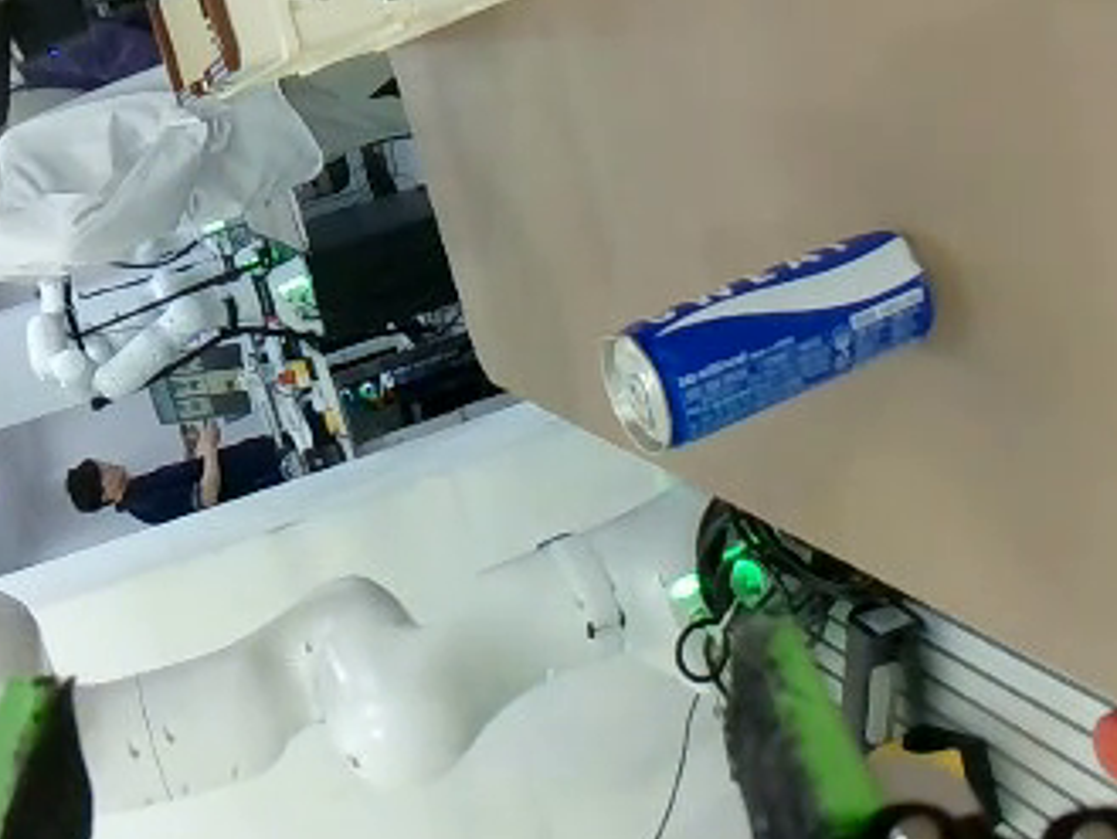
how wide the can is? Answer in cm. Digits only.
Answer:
5.0
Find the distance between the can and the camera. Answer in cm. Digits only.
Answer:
46.2
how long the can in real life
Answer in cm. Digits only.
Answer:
14.0
